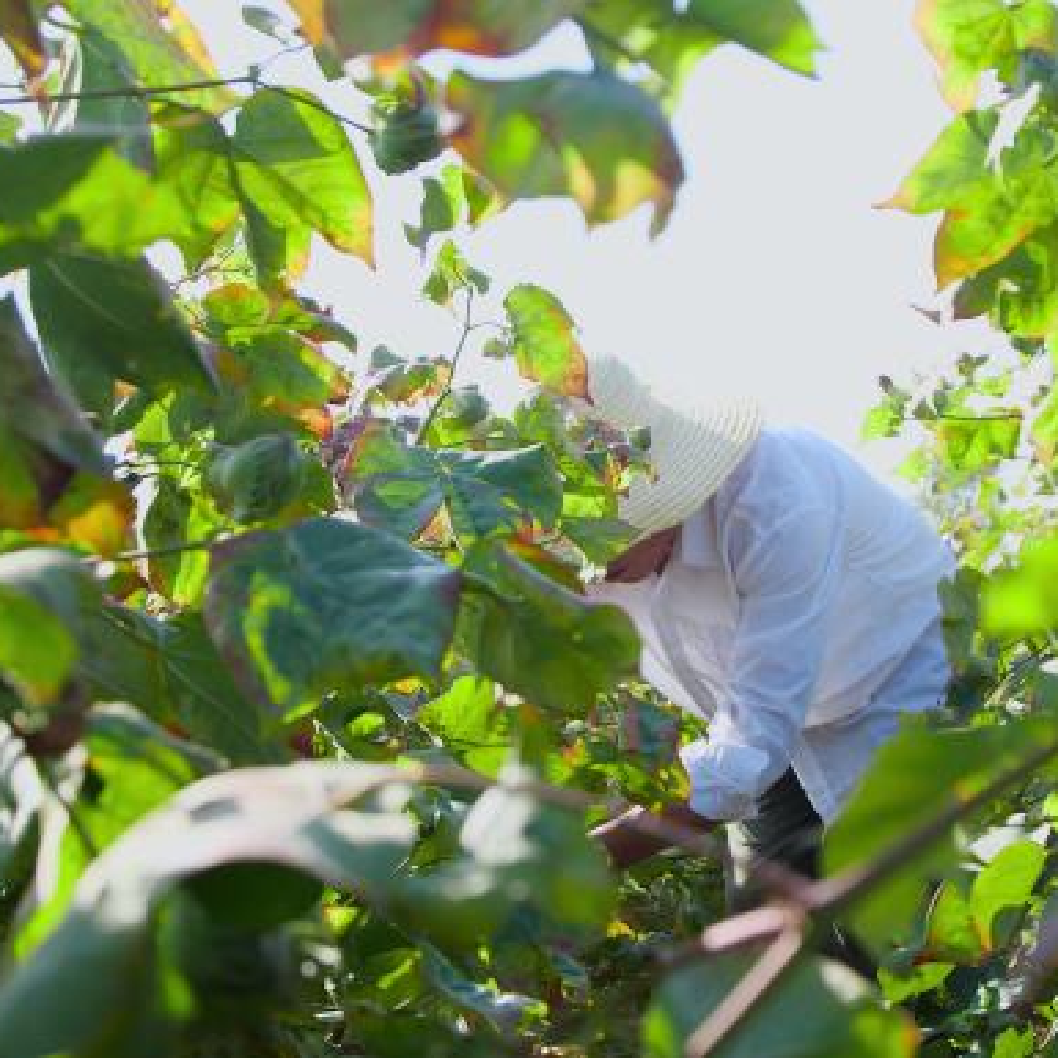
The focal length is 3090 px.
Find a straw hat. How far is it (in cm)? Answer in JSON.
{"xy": [674, 443], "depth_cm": 475.3}
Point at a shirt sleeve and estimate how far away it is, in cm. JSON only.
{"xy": [768, 652], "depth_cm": 468.7}
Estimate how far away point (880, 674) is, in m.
5.141
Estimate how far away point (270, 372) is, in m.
3.342
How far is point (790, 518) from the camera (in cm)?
479.1
